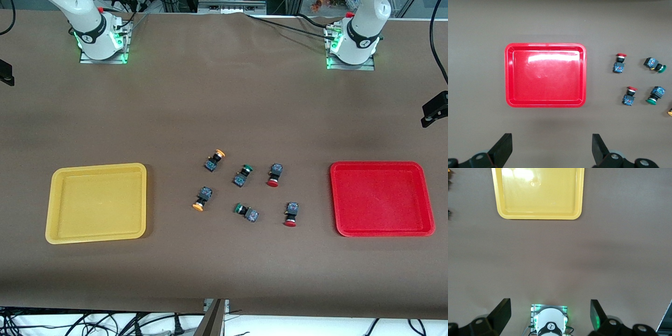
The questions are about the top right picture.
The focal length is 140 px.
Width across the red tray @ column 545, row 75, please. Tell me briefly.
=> About 33.0 cm.
